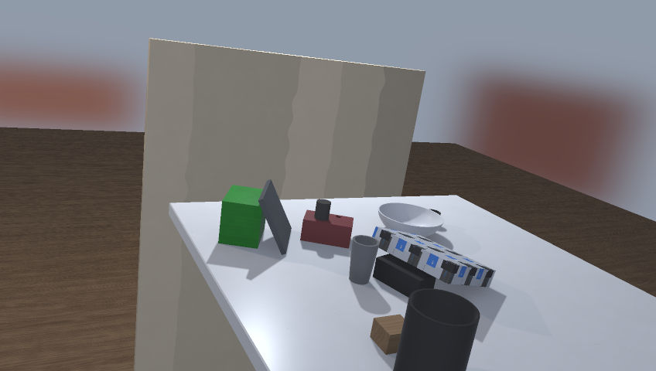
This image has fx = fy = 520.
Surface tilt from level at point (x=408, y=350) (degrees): 90 deg
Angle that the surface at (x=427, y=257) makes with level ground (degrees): 73 deg
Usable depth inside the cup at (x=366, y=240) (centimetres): 7.2 cm
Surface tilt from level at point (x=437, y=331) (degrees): 90 deg
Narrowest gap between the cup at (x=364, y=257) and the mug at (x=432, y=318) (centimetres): 19.0 cm
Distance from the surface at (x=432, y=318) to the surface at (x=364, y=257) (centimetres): 21.7 cm
